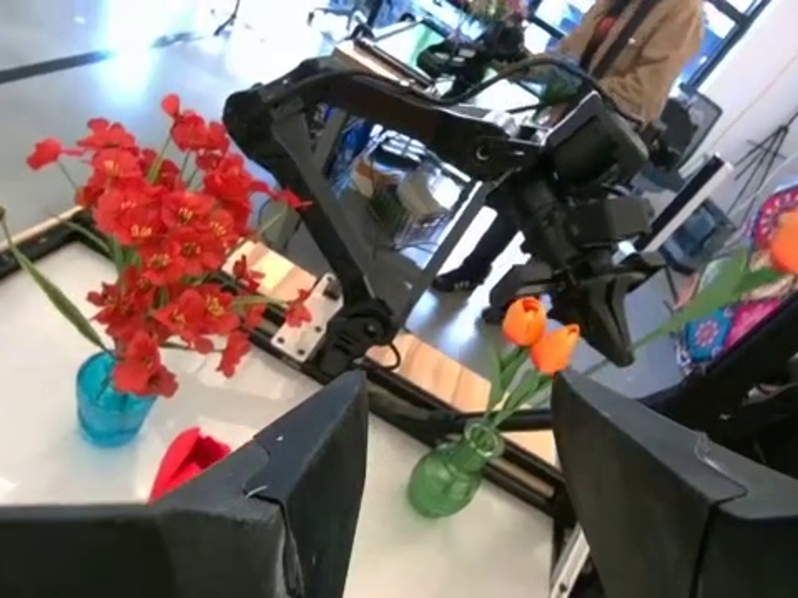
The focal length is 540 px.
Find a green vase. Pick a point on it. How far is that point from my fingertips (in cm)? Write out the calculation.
Where the fingertips would meet: pixel (461, 398), depth ≈ 11.0 cm
Green vase: pixel (448, 472), depth ≈ 59.2 cm
Ahead = object depth − fingertip depth = 59.2 − 11.0 = 48.2 cm
Right of the fingertips ≈ 3.0 cm
Down from the fingertips ≈ 16.6 cm
Total distance = √(ahead² + right² + down²) = √(48.2² + 3.0² + 16.6²) = 51.1 cm
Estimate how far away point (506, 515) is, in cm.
69.2
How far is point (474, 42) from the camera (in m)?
1.86
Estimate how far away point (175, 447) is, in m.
0.20
